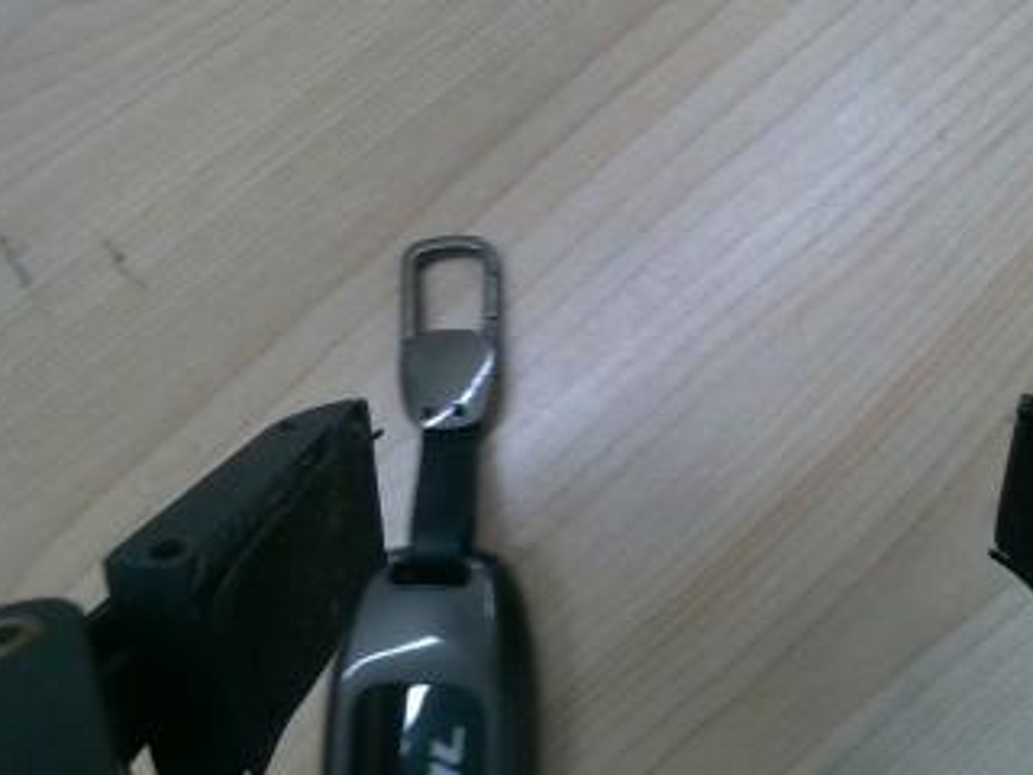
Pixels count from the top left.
I'd like to know the width of the metal clip. Tell me briefly. Just about 2.1 cm.
Camera-to-metal clip range? Answer in a sentence. The camera is 14.6 cm from the metal clip.
